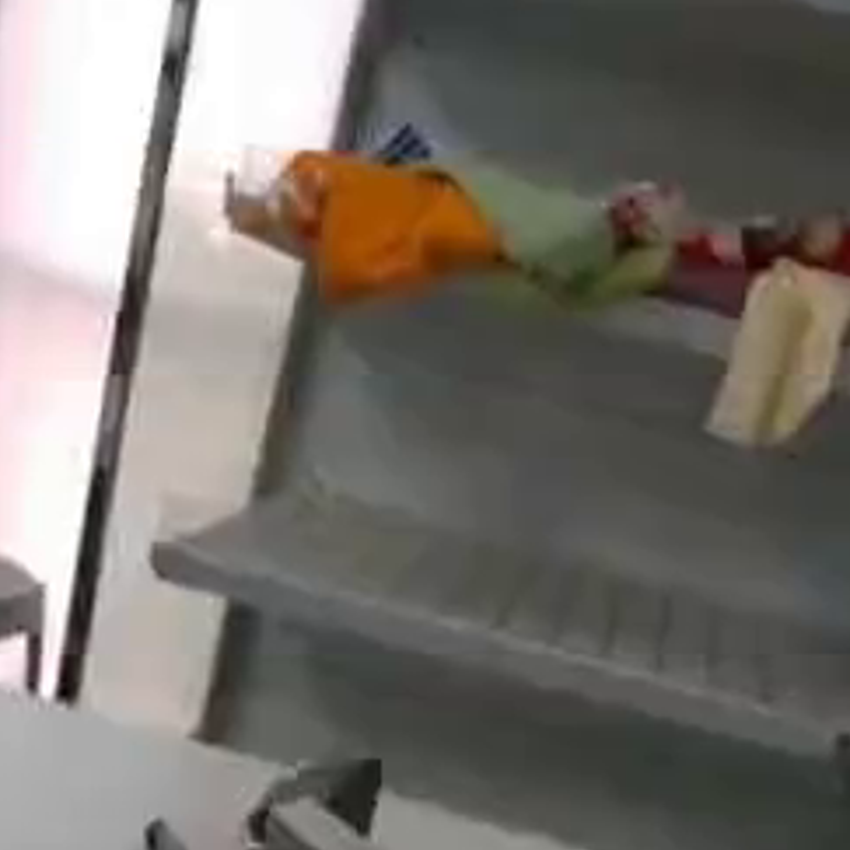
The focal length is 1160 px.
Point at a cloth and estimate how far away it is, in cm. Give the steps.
Location: (806, 302)
Edges: (766, 445), (823, 269)
Apparent span = sqrt((823 - 766)**2 + (445 - 269)**2) = 185 px
Physical span ~ 17.5 cm
Distance from the camera = focal length * physical span / apparent span = 1160 * 17.5 / 185 = 109.7 cm
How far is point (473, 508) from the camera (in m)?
1.54
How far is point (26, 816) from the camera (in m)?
0.53
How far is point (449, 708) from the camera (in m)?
1.55
